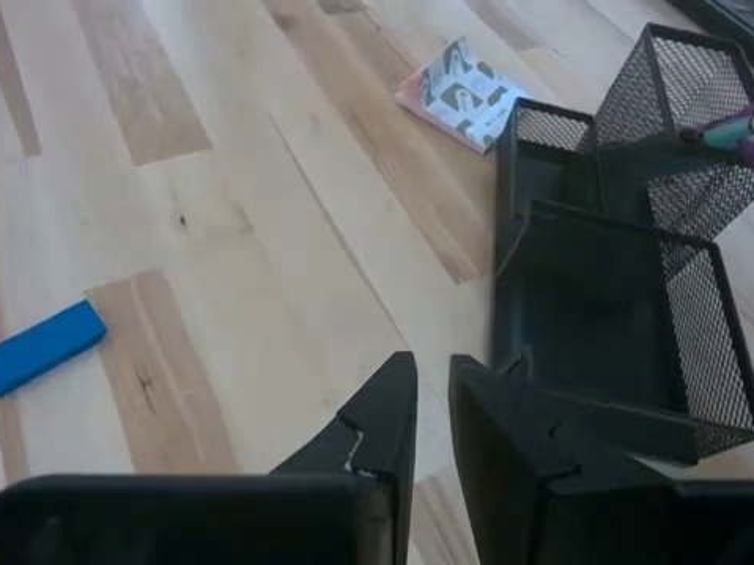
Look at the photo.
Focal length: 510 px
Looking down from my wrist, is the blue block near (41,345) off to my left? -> Yep.
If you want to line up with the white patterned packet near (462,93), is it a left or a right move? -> right
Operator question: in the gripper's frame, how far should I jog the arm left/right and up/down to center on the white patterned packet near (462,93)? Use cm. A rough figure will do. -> right by 4 / up by 6
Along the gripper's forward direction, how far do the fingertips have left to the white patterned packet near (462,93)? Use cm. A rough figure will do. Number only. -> 29
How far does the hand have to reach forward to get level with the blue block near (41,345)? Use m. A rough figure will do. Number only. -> 0.10
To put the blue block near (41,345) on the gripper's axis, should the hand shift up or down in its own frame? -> down
